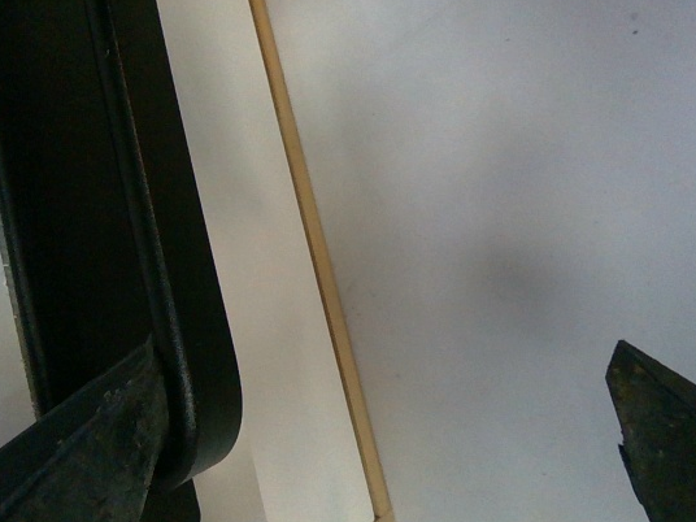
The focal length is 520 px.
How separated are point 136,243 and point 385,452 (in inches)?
8.84

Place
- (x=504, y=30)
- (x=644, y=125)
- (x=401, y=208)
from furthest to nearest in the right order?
(x=401, y=208)
(x=504, y=30)
(x=644, y=125)

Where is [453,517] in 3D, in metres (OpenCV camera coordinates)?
(0.053, 0.129, 0.262)

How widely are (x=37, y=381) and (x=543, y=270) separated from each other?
0.196 meters

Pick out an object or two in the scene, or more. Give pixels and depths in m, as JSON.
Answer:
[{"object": "handle", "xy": [121, 194], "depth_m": 0.091}]

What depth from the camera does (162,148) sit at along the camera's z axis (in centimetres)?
9.5

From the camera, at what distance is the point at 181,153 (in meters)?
0.099

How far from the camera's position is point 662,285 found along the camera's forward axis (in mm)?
203

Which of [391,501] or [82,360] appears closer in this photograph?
[82,360]

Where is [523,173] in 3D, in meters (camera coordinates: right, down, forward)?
(0.077, -0.038, 0.226)

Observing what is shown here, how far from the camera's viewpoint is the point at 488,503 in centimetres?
25.1

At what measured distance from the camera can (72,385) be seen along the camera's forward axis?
94 mm

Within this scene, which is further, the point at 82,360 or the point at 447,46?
the point at 447,46

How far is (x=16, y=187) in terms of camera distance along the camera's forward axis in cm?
9.3

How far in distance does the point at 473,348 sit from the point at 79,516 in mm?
201

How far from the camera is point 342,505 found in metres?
0.250

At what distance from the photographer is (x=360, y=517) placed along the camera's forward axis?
25.9 centimetres
